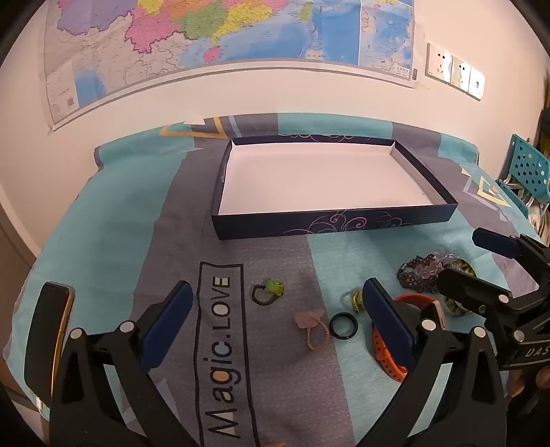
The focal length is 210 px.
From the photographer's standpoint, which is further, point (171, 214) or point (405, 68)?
point (405, 68)

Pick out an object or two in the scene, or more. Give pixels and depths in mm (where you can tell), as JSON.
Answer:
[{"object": "pink hair tie", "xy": [311, 325]}, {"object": "teal chair", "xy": [526, 172]}, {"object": "yellow ring", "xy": [356, 299]}, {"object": "phone", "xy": [48, 334]}, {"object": "shallow dark-blue box", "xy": [309, 225], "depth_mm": 199}, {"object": "black ring", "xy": [332, 325]}]

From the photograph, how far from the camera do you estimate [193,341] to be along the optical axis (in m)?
0.130

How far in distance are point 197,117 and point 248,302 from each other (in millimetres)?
367

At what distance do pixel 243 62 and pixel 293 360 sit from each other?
431 millimetres

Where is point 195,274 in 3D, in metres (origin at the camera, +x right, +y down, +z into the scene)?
(-0.072, 0.047, 0.173)

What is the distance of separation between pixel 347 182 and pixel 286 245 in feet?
0.443

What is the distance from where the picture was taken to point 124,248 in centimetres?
19.1

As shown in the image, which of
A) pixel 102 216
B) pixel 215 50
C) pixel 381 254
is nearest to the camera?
pixel 381 254

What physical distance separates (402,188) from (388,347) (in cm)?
25.9

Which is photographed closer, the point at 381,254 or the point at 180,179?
the point at 381,254

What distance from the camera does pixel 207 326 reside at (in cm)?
14.0

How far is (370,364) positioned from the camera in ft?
0.382

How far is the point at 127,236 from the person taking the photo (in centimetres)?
20.3

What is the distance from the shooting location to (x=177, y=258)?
0.609 ft

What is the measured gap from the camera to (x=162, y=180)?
28.5 cm

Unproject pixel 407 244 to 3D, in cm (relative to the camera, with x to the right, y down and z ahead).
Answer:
(14.0, 2.5, 19.6)

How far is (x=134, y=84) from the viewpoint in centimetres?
28.7
